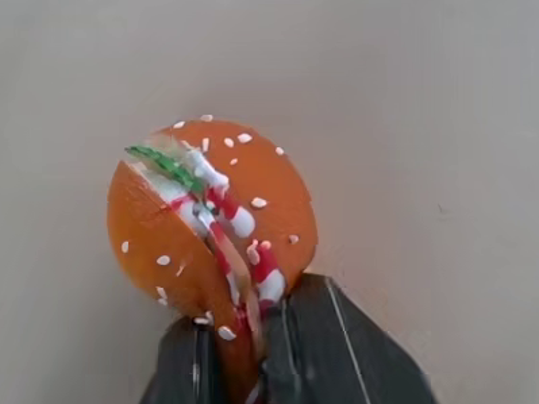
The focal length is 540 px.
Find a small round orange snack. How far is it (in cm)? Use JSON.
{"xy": [212, 226], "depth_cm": 8.0}
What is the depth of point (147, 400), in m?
0.073
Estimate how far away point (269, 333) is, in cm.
7.5
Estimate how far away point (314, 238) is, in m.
0.089
